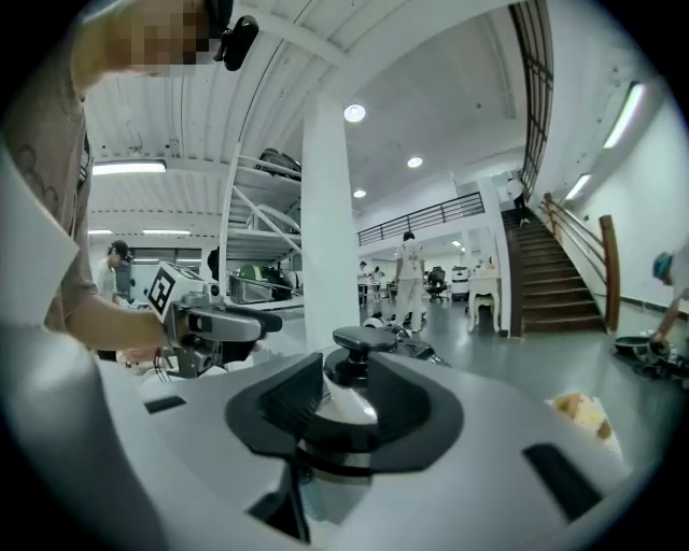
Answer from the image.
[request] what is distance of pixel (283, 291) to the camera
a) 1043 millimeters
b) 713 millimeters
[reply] a
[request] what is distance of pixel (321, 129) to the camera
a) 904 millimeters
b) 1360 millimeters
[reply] a
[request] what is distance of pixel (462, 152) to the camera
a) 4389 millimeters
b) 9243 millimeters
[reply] a
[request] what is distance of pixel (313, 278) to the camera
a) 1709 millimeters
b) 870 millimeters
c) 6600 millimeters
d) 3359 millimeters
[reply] b
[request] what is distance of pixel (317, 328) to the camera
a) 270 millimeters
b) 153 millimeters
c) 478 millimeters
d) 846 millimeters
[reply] d
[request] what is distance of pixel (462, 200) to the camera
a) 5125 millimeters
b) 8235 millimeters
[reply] a
